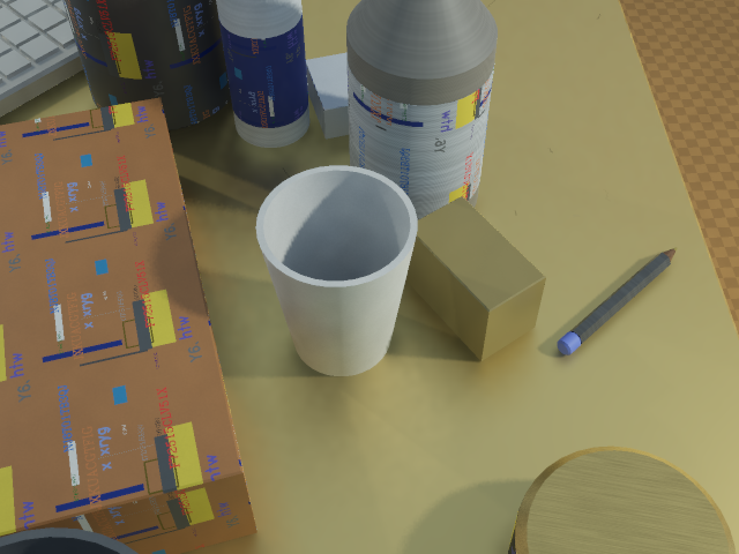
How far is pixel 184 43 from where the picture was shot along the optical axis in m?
0.504

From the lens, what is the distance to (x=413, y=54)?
41.6 centimetres

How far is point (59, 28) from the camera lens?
0.581 m

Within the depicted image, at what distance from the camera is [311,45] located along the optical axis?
0.598 meters

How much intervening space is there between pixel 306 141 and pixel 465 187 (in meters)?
0.108

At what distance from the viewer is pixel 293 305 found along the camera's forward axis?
40.5 cm

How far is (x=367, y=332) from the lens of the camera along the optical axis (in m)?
0.420

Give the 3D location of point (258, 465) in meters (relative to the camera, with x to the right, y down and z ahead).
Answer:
(-0.048, 0.082, 0.423)

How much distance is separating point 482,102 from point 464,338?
0.366ft

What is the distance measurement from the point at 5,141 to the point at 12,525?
19.9cm

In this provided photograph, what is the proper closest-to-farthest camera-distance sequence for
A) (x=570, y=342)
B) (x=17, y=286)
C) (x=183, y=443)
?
1. (x=183, y=443)
2. (x=17, y=286)
3. (x=570, y=342)

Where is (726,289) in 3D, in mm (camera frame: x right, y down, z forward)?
(478, 16, 1273)

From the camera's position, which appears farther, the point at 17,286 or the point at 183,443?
the point at 17,286

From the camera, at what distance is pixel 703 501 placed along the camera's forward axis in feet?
1.225

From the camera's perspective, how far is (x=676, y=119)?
1.476m

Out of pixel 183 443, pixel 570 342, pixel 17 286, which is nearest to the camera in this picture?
pixel 183 443

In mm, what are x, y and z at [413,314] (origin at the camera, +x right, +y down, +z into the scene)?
(22, 18, 473)

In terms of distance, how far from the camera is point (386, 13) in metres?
0.417

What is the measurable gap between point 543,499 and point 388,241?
0.434 feet

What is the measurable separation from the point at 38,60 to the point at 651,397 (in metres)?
0.388

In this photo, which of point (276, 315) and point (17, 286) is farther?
point (276, 315)

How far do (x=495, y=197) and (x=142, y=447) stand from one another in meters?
0.241
